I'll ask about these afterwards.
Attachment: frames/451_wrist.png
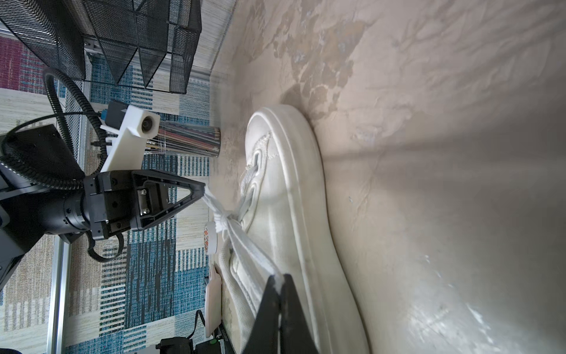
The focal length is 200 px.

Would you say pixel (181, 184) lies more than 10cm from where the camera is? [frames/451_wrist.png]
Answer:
yes
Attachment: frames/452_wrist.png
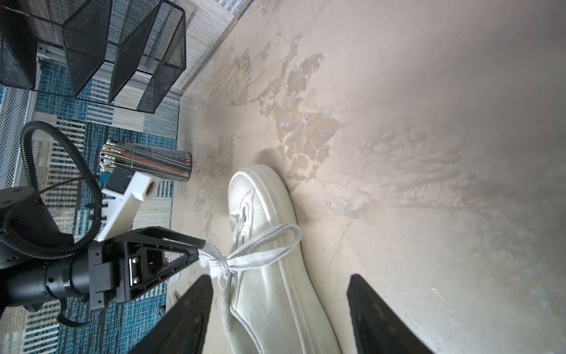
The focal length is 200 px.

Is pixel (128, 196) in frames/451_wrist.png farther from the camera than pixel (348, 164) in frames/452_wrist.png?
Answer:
yes
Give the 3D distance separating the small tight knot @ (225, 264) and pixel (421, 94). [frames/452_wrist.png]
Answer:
about 24cm
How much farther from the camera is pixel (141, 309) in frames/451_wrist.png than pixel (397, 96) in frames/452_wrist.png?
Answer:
49cm
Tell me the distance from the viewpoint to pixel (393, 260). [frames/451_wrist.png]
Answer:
about 13cm
